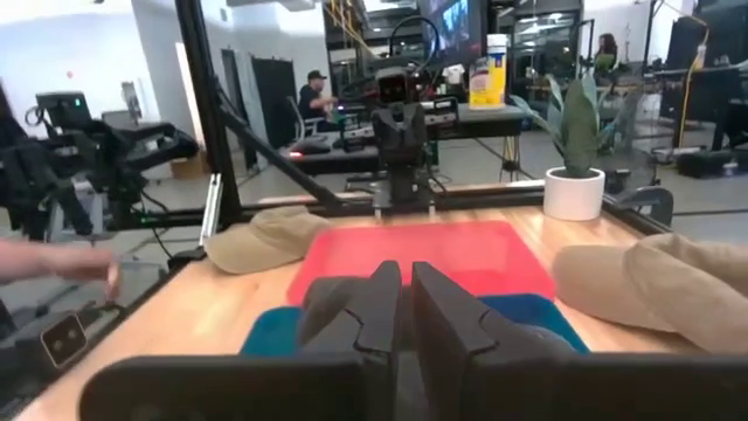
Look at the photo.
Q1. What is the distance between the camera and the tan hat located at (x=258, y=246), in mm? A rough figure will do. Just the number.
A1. 588

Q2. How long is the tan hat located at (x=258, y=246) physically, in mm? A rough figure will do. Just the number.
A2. 183

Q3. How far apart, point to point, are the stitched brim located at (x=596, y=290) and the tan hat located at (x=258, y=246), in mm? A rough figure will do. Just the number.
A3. 457

